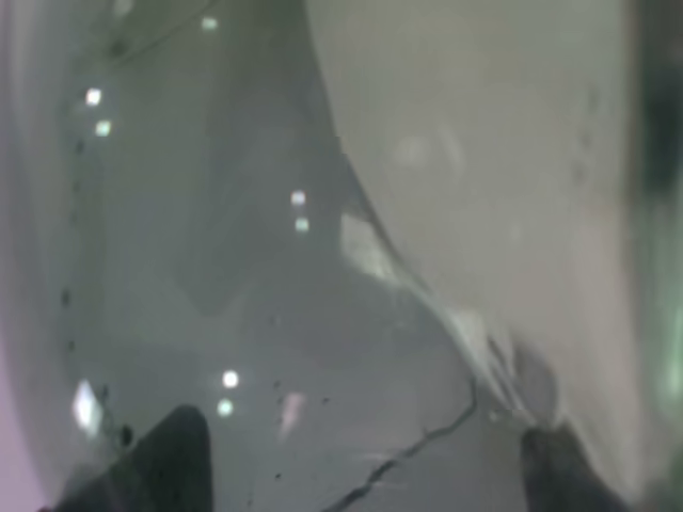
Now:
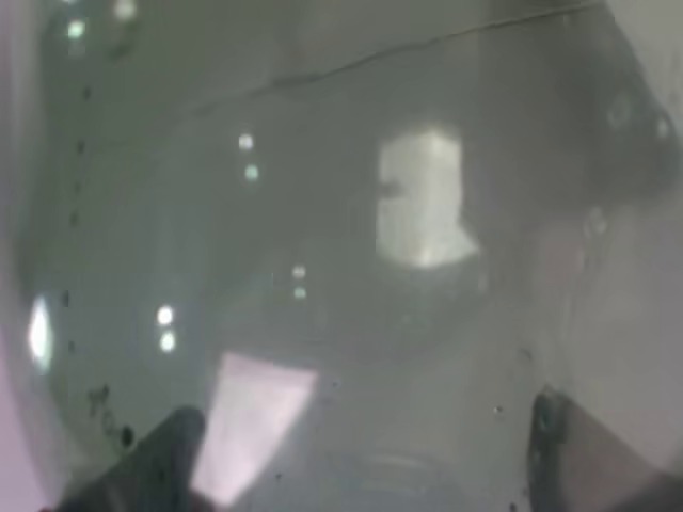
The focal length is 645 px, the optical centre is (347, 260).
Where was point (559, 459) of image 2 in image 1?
on the gripper
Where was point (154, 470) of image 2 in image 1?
on the gripper
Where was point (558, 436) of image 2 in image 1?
on the gripper
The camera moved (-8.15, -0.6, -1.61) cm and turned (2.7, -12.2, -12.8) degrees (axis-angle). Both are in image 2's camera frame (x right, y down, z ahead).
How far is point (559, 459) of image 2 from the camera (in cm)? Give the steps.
In image 1: it moves with the camera, so can't triangulate
Depth by eye: about 9.9 cm
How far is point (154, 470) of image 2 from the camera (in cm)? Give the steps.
In image 1: it moves with the camera, so can't triangulate
Depth by eye: about 9.4 cm
